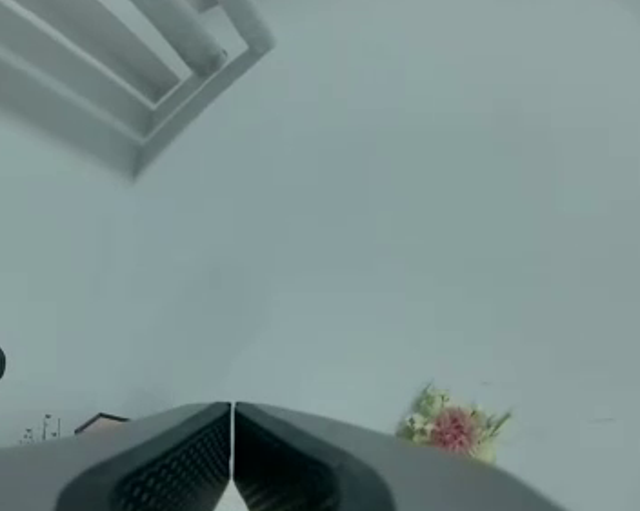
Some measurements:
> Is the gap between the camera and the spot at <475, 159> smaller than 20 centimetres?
No.
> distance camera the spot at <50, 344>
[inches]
16.5 inches.
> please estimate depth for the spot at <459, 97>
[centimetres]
52.4 centimetres.
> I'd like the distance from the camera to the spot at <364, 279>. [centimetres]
49.6 centimetres.
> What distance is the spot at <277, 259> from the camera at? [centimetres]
55.4 centimetres.
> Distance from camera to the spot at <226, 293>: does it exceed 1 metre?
No.
